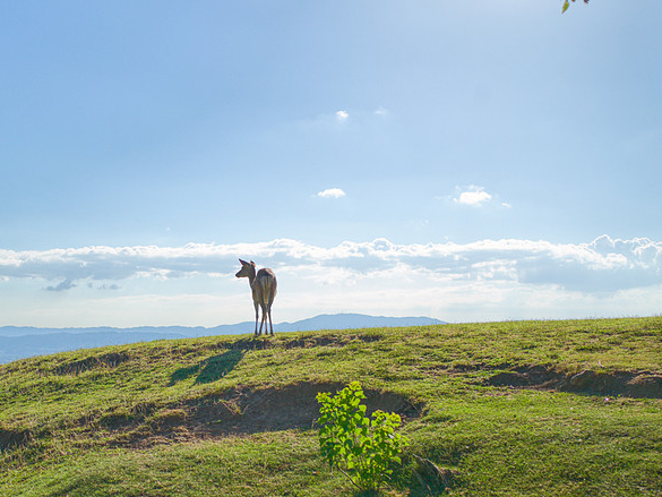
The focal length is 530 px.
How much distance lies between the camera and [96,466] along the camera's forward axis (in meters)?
10.1

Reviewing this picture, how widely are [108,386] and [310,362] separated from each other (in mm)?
7019

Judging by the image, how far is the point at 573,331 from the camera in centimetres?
1783

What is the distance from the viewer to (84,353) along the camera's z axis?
20.8 meters

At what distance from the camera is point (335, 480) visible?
931 cm

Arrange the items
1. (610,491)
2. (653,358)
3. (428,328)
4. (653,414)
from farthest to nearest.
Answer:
1. (428,328)
2. (653,358)
3. (653,414)
4. (610,491)

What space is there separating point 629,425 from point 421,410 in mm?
3817

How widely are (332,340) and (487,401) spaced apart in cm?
806

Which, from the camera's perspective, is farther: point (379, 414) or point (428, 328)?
point (428, 328)

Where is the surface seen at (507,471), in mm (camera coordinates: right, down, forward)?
(2759, 3653, 8946)

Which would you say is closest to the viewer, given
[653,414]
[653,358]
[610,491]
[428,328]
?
[610,491]

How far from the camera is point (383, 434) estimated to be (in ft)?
29.0

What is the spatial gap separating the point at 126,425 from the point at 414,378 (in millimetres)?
7731

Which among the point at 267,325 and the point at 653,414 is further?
the point at 267,325

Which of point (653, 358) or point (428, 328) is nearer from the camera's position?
point (653, 358)

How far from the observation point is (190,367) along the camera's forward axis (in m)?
17.7

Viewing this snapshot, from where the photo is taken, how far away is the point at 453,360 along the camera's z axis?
1551cm

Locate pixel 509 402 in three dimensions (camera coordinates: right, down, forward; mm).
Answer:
(3682, 3373, 12018)

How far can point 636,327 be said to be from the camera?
1746cm

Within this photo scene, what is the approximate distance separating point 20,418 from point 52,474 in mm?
4679

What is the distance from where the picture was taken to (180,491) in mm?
8966

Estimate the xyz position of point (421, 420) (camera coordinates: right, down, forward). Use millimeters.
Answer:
(1822, 3696, 11478)

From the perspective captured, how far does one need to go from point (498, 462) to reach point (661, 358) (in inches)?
261
